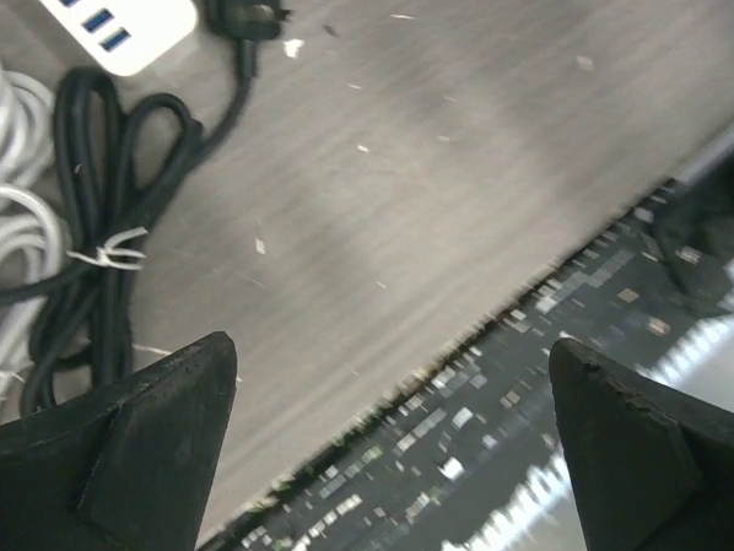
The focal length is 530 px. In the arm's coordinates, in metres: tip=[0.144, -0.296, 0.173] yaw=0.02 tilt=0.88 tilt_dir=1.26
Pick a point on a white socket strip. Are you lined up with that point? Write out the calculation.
White socket strip: at (127, 25)
Where the gripper would land if it went straight down: (293, 306)
Gap right in the picture ≈ -0.077 m
Gap up in the picture ≈ 0.126 m
Picture right, in the arm's axes = (cos(yaw), sin(yaw)) = (cos(0.02), sin(0.02)) = (1.000, 0.020)
Picture up, in the arm's axes = (-sin(yaw), cos(yaw)) = (-0.020, 1.000)
Move = gap right × picture right + gap up × picture up = -0.077 × (1.000, 0.020) + 0.126 × (-0.020, 1.000) = (-0.080, 0.124) m
New position = tip + move = (0.144, -0.296) + (-0.080, 0.124) = (0.064, -0.172) m
Length of the move = √((-0.080)² + 0.124²) = 0.148 m
Lined up (within 0.02 m)? 0.148 ≥ 0.02, so no
